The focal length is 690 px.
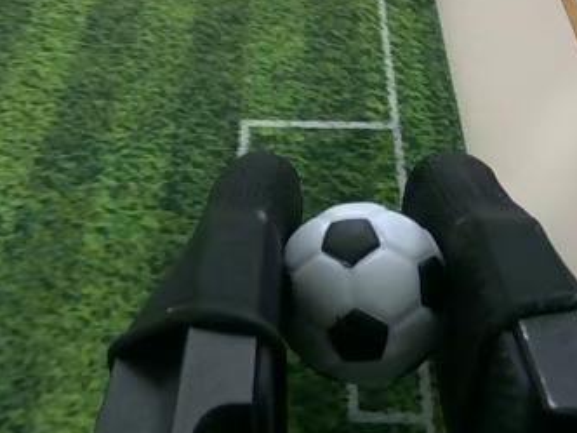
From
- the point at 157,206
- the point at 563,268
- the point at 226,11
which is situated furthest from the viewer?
the point at 226,11

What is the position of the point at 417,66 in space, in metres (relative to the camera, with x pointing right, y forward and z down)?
(0.030, 0.156, -0.035)

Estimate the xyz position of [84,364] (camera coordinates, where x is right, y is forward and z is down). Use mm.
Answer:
(-33, 113, 24)

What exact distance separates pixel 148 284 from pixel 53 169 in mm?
36

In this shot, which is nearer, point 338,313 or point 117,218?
point 338,313

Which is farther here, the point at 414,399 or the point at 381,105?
the point at 381,105

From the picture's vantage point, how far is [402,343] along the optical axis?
0.255ft

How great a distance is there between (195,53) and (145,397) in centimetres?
11.2

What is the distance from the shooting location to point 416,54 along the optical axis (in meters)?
0.159

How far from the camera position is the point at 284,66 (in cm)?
15.6

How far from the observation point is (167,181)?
136mm

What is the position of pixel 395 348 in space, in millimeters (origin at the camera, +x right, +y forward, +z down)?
(12, 78, 15)

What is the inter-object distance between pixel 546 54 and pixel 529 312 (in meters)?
0.111

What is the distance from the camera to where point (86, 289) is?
12.2 cm

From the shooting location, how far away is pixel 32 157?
0.464 feet

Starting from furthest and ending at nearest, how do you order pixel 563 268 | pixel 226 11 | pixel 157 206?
pixel 226 11 → pixel 157 206 → pixel 563 268

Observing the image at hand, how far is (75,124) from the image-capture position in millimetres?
146

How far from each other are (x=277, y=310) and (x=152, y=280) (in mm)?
59

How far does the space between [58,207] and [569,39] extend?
0.122m

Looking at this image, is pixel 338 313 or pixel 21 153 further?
pixel 21 153

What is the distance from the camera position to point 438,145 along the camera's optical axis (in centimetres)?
14.1

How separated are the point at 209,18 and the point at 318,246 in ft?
0.341

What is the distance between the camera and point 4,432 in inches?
4.24
